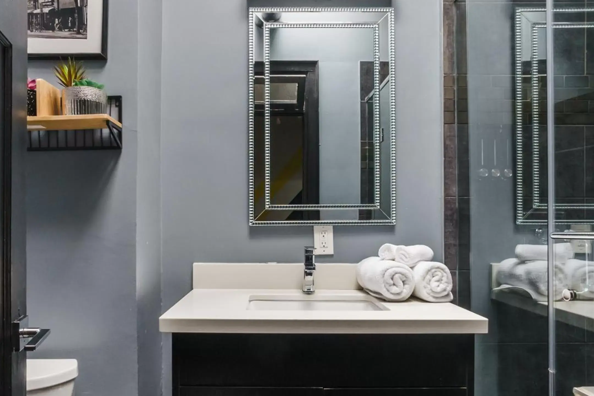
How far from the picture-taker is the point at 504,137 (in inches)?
57.1

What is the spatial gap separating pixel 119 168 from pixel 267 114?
0.58m

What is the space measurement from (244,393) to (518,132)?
1.08m

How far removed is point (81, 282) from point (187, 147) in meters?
0.62

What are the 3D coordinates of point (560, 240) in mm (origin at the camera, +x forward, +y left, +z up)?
(1213, -677, -112)

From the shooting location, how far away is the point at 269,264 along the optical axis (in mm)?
1635

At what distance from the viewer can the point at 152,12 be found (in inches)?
61.3

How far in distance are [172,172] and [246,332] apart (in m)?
0.75

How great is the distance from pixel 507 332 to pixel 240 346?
0.83 meters

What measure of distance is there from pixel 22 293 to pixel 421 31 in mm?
1577

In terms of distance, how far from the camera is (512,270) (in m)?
1.40

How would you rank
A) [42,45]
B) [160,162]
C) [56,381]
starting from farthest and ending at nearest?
[160,162], [42,45], [56,381]

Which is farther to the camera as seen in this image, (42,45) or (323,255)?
(323,255)

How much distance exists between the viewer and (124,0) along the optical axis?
1.42m

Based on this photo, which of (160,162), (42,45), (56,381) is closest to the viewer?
(56,381)

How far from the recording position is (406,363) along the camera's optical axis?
3.98ft

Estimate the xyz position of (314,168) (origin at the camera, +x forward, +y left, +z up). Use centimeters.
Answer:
(169, -6, 11)

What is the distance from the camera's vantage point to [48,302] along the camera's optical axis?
4.43 feet

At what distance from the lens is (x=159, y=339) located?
5.25ft

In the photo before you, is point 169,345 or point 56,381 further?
point 169,345

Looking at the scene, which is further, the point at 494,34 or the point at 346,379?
the point at 494,34

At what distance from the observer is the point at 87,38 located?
139 cm

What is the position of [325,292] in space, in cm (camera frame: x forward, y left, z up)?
(161, -10, -34)
